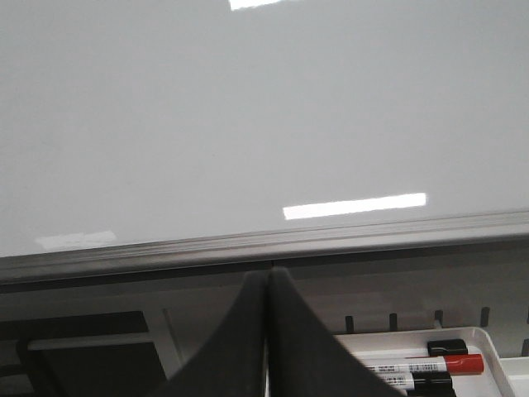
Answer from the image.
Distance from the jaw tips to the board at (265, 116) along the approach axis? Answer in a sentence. For the fingertips to be even with the board at (265, 116), the arm must advance 8.3 inches.
